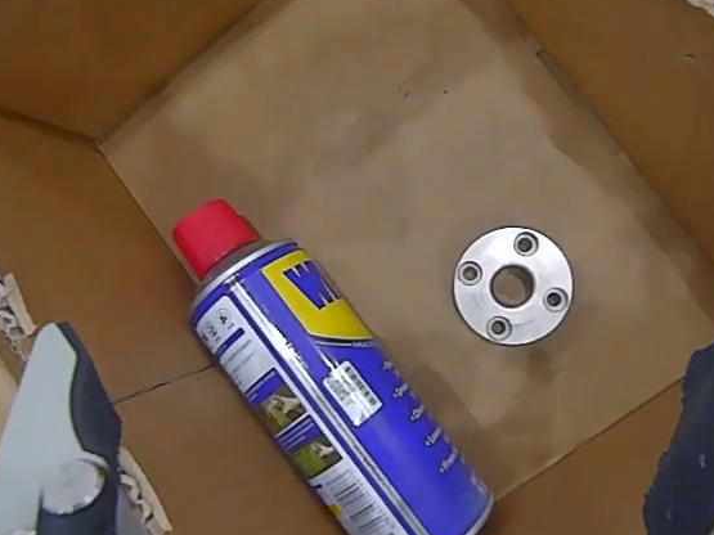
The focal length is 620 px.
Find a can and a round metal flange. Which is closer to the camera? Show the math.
Can: at (272, 318), depth ≈ 26.7 cm
Round metal flange: at (511, 279), depth ≈ 30.4 cm
Comparison: 26.7 < 30.4
Closer: can
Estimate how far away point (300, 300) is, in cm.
27.3
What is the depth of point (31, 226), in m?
0.233
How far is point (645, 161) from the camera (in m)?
0.294
